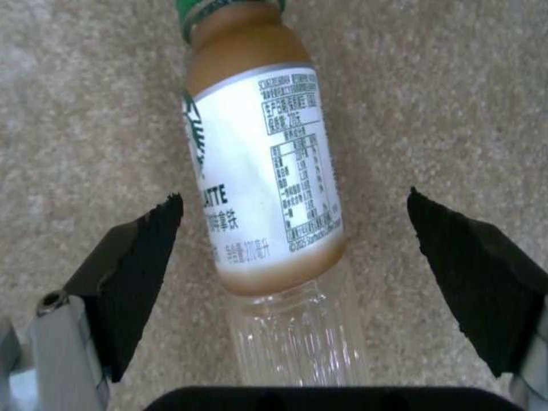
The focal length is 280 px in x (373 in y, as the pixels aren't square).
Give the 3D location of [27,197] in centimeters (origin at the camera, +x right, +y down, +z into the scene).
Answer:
(-11.8, -0.3, 13.2)

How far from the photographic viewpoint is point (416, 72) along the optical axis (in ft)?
0.478

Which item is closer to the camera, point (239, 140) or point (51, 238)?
point (239, 140)

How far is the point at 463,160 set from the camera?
15.1 cm

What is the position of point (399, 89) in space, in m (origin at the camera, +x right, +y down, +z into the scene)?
(0.065, -0.045, 0.146)

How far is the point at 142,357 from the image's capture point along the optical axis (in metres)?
0.146

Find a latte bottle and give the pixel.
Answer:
(268, 165)

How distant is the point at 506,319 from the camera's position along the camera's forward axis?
0.251ft

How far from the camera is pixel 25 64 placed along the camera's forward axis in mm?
129

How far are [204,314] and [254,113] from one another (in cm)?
9.0

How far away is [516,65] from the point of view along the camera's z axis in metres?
0.149

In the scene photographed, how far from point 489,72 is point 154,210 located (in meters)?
0.173

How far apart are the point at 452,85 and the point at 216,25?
124mm

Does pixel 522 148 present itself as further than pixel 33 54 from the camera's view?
Yes

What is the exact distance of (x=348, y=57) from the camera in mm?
142

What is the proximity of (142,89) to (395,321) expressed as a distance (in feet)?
0.529

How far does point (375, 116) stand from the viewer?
146 mm

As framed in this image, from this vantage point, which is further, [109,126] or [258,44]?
[109,126]
